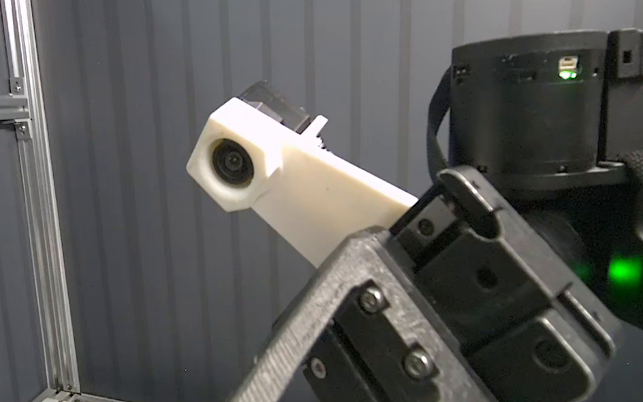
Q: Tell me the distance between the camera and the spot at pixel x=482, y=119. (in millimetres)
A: 208
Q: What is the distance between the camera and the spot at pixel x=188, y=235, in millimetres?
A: 676
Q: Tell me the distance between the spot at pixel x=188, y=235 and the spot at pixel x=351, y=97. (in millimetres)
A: 301
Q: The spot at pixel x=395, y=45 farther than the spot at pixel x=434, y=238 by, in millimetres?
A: 428
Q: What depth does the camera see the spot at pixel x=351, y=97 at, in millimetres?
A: 610
